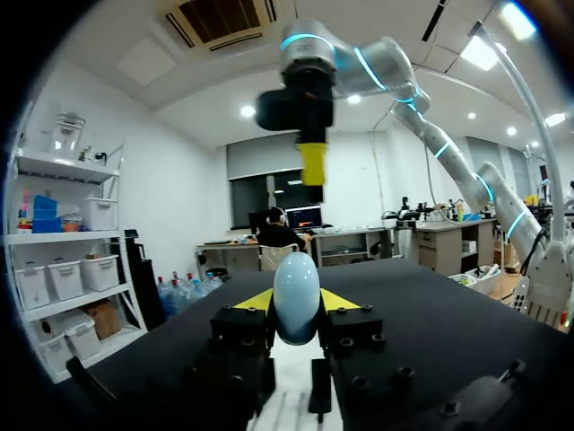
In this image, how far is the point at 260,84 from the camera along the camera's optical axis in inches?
65.31

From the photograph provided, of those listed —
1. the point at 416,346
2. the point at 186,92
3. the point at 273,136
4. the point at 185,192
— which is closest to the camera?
the point at 416,346

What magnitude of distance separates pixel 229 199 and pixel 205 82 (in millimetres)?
2040

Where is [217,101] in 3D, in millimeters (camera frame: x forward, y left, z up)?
(1795, 937, 1412)

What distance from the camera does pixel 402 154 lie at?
8.198ft

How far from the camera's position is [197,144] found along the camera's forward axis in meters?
2.667

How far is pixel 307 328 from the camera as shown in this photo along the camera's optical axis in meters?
0.081

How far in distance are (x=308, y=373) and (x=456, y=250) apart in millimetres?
1886

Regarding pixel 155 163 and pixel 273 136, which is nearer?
pixel 155 163

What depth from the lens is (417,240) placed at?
5.709 feet

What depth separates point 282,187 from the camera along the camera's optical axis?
3.065 m

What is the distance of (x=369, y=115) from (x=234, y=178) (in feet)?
8.024

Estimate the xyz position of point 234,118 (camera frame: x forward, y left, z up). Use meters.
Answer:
(2.253, 0.850, 1.401)

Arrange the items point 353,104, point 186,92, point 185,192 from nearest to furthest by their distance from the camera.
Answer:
point 186,92, point 353,104, point 185,192

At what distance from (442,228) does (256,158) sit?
2890 mm

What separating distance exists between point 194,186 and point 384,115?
3.087m

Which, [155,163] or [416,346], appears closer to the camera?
[416,346]

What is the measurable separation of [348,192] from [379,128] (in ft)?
4.244

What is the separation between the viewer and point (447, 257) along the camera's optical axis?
4.317 feet

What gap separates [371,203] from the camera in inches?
107.54

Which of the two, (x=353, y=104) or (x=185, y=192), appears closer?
(x=353, y=104)

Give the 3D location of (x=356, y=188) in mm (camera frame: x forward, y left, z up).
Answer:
(2785, -933, 480)

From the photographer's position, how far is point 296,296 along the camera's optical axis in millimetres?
83
